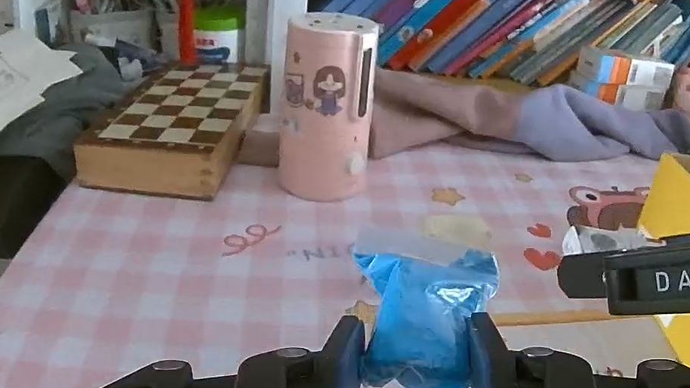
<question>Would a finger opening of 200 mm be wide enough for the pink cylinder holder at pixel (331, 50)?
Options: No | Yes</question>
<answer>Yes</answer>
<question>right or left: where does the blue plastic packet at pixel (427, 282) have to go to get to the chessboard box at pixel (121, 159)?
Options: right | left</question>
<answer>left</answer>
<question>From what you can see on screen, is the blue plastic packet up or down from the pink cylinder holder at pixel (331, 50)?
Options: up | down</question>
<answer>down</answer>
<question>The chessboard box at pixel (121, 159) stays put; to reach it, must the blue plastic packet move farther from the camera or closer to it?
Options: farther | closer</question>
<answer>farther</answer>
